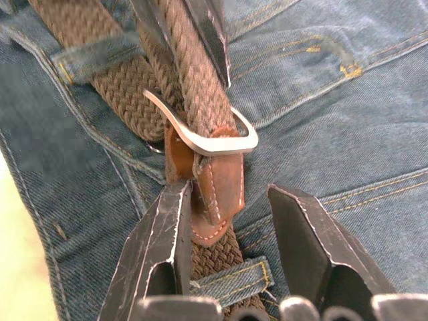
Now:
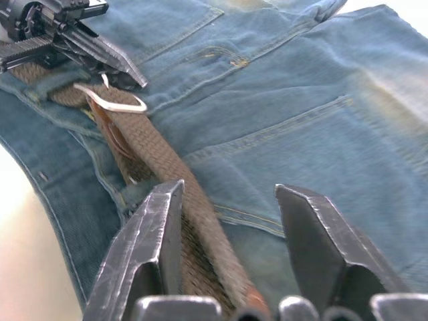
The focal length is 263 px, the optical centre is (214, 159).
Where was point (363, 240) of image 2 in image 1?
on the gripper
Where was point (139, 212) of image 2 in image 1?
on the gripper
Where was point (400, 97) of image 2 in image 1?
out of view
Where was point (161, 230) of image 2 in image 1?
on the gripper
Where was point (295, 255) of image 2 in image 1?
on the gripper
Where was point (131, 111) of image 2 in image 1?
moved
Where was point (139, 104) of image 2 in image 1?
moved
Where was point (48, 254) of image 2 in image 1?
out of view
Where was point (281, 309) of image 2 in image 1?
on the gripper
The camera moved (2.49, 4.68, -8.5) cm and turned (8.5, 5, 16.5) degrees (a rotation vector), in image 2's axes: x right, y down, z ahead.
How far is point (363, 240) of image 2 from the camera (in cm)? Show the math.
Match in image 1: it moves with the camera, so can't triangulate
Depth ≈ 6.6 cm
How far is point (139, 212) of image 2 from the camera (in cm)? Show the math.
Match in image 1: it moves with the camera, so can't triangulate
Depth ≈ 7.3 cm
